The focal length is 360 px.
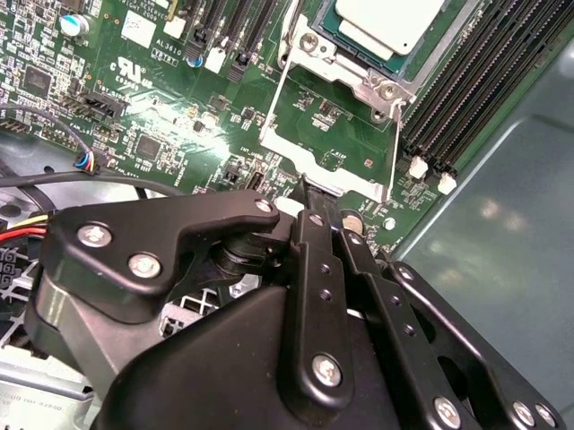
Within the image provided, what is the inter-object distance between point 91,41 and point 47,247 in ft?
0.441

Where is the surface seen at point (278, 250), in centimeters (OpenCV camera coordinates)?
(-0.2, 1.2, 11.6)

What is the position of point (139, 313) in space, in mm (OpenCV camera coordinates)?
(-28, 20, 69)

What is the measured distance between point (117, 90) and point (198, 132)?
0.142 feet

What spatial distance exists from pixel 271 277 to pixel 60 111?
0.144 m

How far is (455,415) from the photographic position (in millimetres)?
67

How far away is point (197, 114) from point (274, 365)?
146mm

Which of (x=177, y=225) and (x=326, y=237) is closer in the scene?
(x=177, y=225)

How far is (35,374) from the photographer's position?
159mm

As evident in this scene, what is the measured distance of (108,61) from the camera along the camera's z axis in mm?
168

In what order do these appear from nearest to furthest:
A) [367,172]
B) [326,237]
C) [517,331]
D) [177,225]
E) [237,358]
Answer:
[237,358] < [177,225] < [326,237] < [517,331] < [367,172]

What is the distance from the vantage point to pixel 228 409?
0.185 ft

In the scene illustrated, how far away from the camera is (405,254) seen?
22.4 centimetres

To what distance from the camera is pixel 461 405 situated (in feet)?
0.231

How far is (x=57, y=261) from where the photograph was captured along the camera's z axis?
0.222 feet

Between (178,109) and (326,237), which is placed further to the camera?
(178,109)

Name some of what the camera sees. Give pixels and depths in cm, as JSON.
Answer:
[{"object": "cpu cover", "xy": [350, 184], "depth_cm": 19.8}]

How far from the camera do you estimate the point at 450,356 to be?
0.103m
